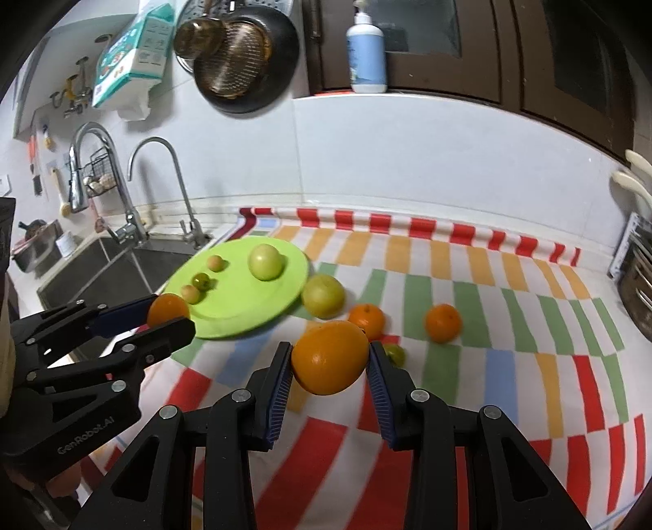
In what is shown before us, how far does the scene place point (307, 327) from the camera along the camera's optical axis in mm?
281

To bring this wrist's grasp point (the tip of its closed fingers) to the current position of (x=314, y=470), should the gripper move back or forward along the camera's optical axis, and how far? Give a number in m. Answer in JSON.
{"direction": "forward", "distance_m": 0.029}

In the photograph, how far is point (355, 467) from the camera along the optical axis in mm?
158

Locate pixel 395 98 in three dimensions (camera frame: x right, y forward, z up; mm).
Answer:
(102, 306, 284)

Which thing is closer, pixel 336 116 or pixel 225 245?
pixel 336 116

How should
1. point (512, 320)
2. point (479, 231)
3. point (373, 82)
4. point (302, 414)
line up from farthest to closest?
point (479, 231)
point (373, 82)
point (512, 320)
point (302, 414)

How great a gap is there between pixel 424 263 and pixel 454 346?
157mm

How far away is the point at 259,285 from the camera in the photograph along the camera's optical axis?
1.119 ft

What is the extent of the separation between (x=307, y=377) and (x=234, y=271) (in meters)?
0.309

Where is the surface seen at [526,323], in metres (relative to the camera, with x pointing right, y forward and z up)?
(0.256, 0.250, -0.056)

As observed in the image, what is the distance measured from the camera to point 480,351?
0.232 metres

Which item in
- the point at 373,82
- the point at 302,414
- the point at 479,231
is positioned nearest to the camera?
the point at 302,414

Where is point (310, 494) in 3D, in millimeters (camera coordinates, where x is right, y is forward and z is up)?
(-15, 141, -165)

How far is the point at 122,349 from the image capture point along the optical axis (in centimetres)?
8.7

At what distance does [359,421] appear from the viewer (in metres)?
0.191

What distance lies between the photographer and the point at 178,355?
250 mm

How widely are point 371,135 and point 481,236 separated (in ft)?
0.834

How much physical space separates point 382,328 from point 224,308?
0.200m

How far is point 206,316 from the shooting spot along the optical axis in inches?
11.59

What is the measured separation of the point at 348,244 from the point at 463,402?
300 millimetres

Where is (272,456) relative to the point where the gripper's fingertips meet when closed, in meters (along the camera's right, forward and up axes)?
(-0.048, 0.039, -0.109)

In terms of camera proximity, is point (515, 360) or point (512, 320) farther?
point (512, 320)

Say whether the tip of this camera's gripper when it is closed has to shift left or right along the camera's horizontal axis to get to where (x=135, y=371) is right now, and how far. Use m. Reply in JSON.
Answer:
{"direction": "left", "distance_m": 0.091}

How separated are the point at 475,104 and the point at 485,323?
0.329 m

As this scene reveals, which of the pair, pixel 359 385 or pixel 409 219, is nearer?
pixel 359 385

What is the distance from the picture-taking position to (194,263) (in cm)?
37.6

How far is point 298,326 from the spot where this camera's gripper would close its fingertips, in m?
0.159
